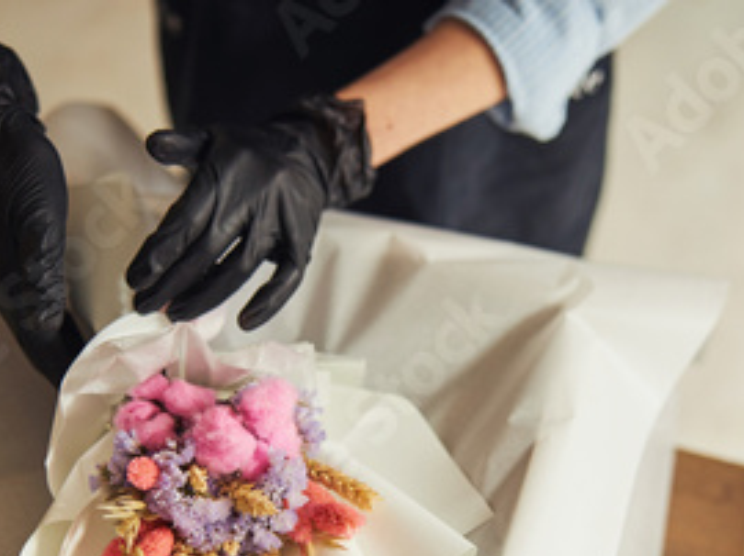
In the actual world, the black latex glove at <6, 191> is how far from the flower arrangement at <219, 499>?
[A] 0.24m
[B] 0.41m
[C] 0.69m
[A] 0.24m
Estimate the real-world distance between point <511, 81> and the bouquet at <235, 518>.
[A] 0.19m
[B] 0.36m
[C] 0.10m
[B] 0.36m
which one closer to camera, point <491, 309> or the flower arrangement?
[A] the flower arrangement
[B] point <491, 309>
[A] the flower arrangement
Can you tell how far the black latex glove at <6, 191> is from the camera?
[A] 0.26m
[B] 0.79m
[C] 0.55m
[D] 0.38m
[B] 0.79m
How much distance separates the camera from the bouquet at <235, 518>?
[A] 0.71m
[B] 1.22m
[A] 0.71m
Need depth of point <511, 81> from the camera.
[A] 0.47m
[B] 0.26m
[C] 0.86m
[C] 0.86m
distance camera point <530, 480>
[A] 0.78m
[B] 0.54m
[A] 0.78m
